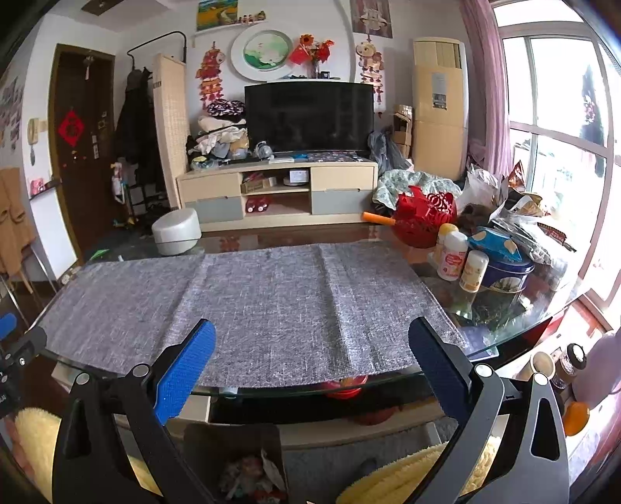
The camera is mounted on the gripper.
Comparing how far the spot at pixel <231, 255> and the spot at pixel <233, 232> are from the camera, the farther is the spot at pixel <233, 232>.
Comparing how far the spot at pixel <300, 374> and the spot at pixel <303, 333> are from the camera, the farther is the spot at pixel <303, 333>.
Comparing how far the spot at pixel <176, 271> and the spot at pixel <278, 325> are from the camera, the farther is the spot at pixel <176, 271>.
